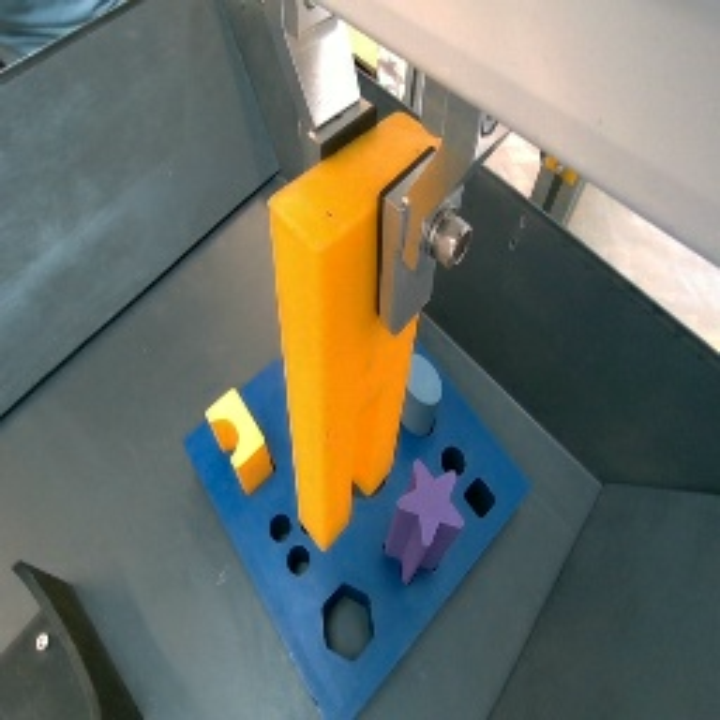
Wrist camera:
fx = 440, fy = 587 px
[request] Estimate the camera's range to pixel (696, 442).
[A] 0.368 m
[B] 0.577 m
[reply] A
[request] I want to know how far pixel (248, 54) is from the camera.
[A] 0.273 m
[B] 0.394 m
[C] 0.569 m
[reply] C
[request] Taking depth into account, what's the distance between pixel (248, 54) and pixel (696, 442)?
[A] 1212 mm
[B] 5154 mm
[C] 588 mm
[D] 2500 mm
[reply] C
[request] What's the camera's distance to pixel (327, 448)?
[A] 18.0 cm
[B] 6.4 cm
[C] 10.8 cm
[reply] A
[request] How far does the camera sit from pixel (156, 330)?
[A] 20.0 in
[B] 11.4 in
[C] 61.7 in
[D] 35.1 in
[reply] A
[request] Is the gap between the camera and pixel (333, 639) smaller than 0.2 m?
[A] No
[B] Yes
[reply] A
